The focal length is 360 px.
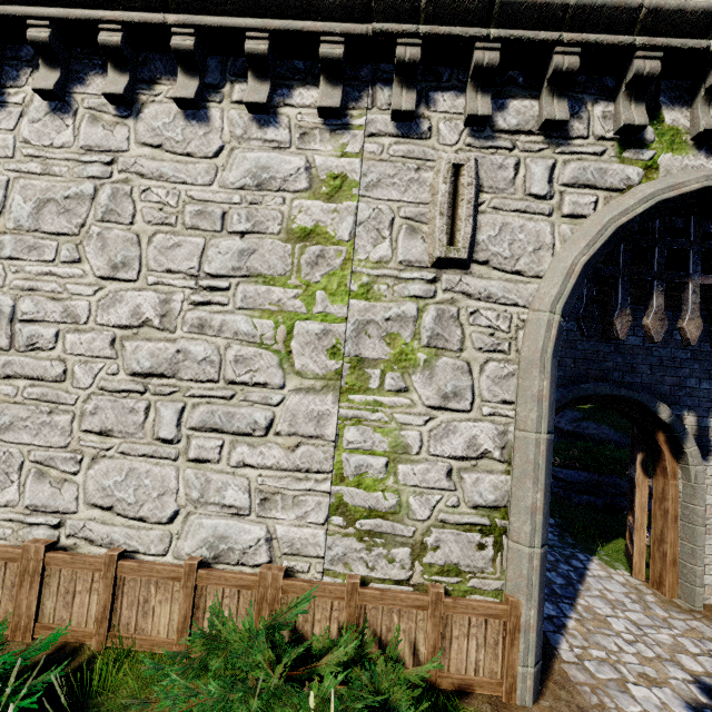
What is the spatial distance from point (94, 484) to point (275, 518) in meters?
2.47

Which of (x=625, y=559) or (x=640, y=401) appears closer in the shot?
(x=640, y=401)

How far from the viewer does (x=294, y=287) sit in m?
4.82

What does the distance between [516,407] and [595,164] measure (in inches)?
136

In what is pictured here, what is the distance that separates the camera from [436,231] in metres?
4.65

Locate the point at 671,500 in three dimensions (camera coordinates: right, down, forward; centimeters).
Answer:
(610, 279, 688)

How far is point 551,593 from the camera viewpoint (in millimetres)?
6551

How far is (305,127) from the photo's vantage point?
4.98m

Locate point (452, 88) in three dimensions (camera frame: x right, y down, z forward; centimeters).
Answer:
(133, -370, 492)

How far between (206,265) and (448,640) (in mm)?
5669

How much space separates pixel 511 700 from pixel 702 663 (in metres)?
3.31

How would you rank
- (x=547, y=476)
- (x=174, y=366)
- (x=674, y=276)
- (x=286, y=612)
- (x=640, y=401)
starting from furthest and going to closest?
(x=640, y=401) → (x=674, y=276) → (x=174, y=366) → (x=547, y=476) → (x=286, y=612)

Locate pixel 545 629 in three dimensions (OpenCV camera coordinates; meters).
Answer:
(2.95, 4.24, 5.53)

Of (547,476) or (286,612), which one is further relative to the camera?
(547,476)

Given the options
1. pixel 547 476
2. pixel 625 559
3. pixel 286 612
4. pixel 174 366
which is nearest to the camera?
pixel 286 612

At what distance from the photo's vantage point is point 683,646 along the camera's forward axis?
5406 millimetres

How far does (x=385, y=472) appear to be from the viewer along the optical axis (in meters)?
4.57

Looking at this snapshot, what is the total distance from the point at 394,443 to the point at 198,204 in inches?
166

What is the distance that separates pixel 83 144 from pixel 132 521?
5.29m

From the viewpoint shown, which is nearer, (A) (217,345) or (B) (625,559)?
(A) (217,345)

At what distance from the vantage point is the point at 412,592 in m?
4.36

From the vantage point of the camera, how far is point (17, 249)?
4.99 m

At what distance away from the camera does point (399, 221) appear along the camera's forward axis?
189 inches
